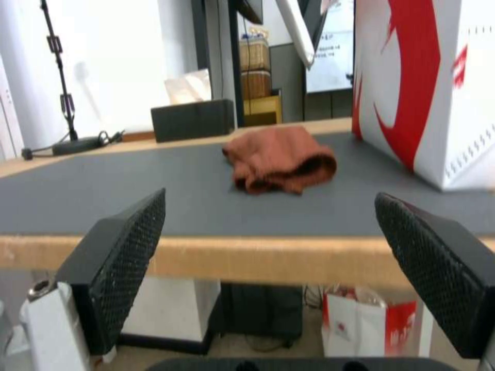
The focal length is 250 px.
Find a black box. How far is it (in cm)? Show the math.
Pixel: (200, 119)
Opposite edges: (153, 125), (233, 115)
Size in pixels = √((233 − 153)² + (125 − 115)²) = 81 px
Physical size ≈ 23.6 cm
Distance = focal length × physical size ÷ size in pixels = 250 × 23.6 ÷ 81 = 72.8 cm
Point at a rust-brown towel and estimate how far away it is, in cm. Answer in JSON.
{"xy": [279, 157], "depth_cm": 27.7}
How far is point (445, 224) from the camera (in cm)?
9.2
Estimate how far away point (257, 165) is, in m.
0.270
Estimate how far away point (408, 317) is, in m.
0.819
